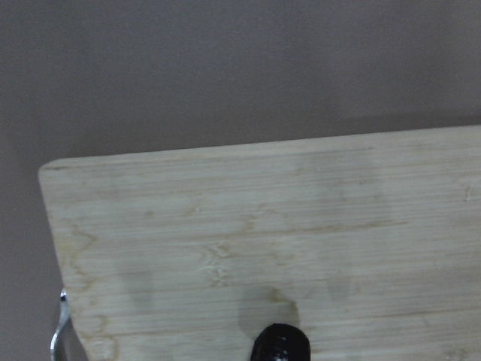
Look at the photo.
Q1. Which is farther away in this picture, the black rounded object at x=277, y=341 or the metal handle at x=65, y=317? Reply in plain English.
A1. It's the metal handle.

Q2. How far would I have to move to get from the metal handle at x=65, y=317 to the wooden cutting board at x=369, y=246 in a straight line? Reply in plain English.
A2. Just about 15.4 centimetres.

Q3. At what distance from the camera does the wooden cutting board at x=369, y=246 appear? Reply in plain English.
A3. It's 15.8 centimetres away.

